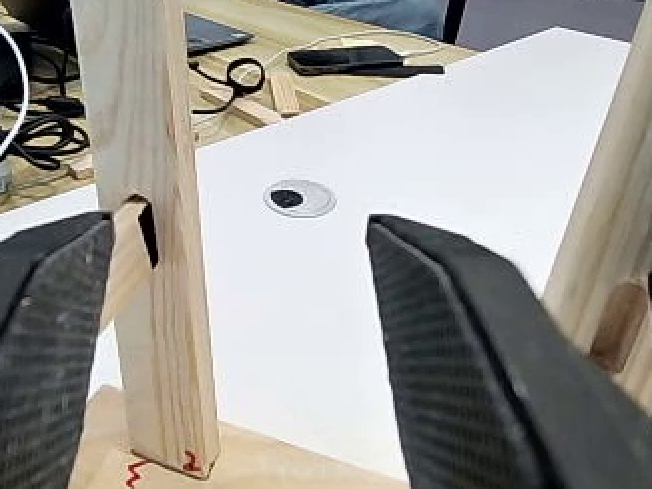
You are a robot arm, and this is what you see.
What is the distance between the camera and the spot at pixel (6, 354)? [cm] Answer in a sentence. The distance between the lens and the spot at pixel (6, 354) is 5.9 centimeters.
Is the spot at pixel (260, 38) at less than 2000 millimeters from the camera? yes
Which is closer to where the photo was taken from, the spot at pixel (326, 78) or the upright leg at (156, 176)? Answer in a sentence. Of the spot at pixel (326, 78) and the upright leg at (156, 176), the lower depth value goes to the upright leg at (156, 176).
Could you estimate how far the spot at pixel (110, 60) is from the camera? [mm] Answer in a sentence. The z-distance from the camera to the spot at pixel (110, 60) is 152 millimeters.
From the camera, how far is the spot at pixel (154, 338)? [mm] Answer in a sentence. In camera coordinates, the spot at pixel (154, 338) has a depth of 200 millimeters.
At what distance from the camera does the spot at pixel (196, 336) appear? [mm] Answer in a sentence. The distance between the lens and the spot at pixel (196, 336) is 198 millimeters.
